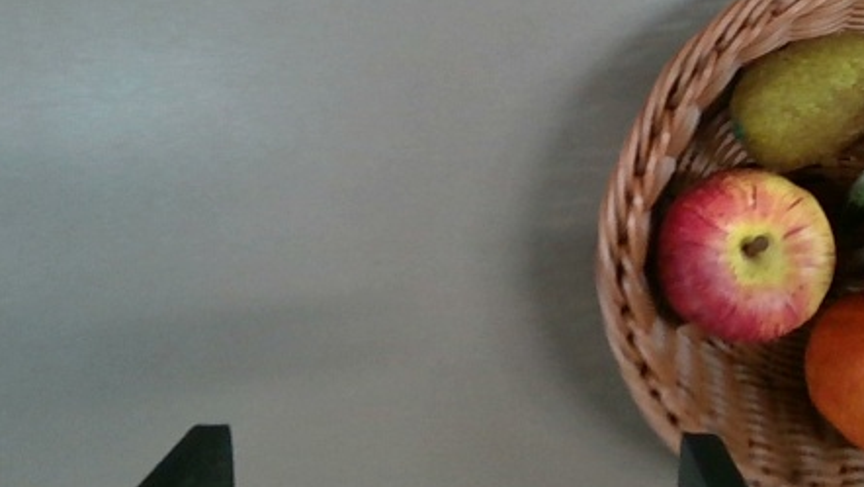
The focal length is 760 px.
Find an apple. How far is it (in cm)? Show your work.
Position in the image: (743, 247)
Opposite edges: (657, 254), (833, 254)
Apparent span = 833 - 657 = 176 px
True span: about 6.7 cm
Distance = focal length * true span / apparent span = 760 * 6.7 / 176 = 28.9 cm
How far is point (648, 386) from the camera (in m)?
0.311
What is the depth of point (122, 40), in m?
0.350
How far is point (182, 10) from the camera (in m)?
0.348
